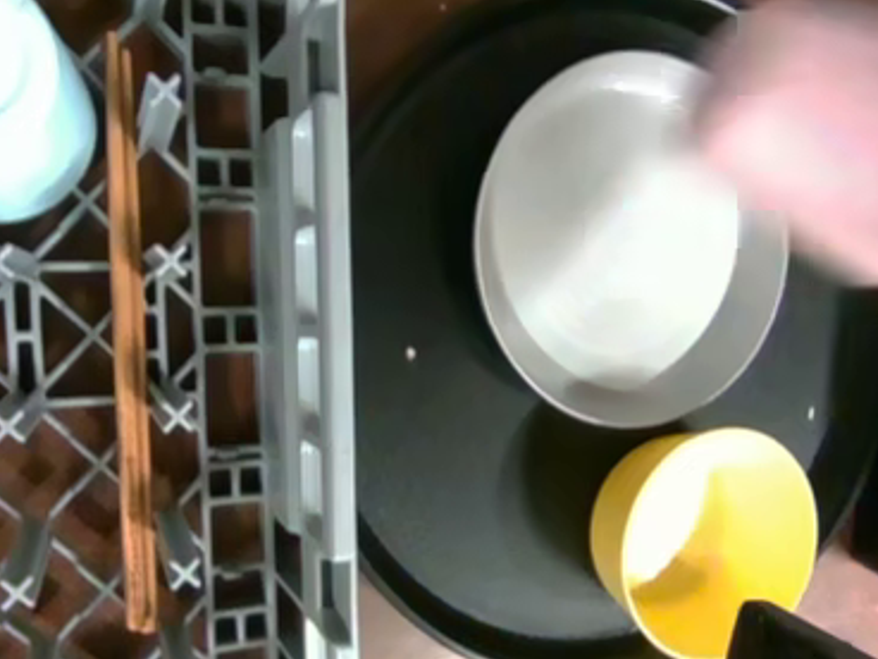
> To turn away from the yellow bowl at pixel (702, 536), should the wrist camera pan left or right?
left
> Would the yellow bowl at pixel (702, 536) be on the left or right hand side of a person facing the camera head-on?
left
